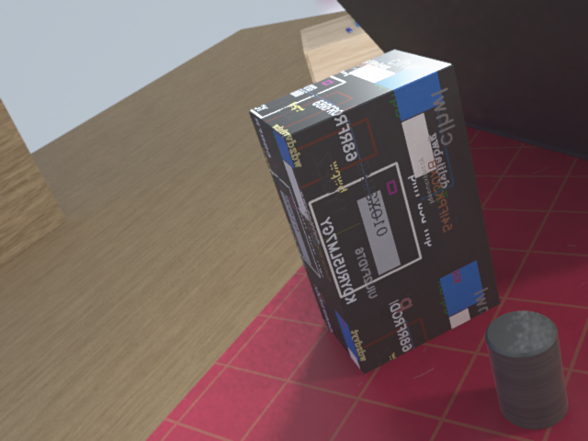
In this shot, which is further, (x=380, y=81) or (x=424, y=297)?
(x=424, y=297)

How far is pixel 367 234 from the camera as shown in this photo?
36.7 cm

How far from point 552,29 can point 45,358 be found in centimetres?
210.2

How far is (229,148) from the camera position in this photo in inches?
134.13

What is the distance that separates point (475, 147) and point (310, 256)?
29.7cm

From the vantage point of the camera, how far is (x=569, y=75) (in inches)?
17.36

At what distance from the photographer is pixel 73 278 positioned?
2623 mm

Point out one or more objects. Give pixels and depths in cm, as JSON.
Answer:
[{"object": "cylinder", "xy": [527, 369], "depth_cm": 31.1}]

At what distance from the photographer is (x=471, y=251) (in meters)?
0.397

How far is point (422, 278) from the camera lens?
39.2 centimetres

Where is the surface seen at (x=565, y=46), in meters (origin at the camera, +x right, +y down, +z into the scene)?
(0.173, -0.111, 0.411)

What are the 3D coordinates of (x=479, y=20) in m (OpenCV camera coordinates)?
(0.131, -0.142, 0.458)

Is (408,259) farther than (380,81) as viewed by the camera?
Yes

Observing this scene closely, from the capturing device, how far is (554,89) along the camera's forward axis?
1.553ft

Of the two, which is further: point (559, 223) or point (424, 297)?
point (559, 223)

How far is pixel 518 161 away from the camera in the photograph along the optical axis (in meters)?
0.579

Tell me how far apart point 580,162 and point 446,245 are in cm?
22.6

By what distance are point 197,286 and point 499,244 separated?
1.870 meters
